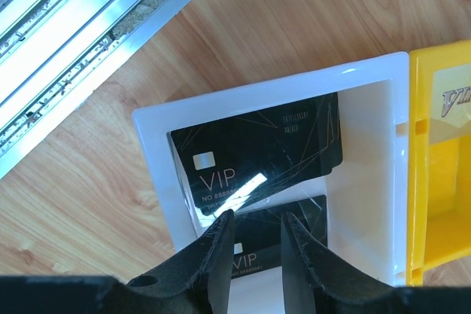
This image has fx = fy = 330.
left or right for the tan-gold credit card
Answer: right
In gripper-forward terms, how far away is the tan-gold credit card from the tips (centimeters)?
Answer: 9.5 centimetres
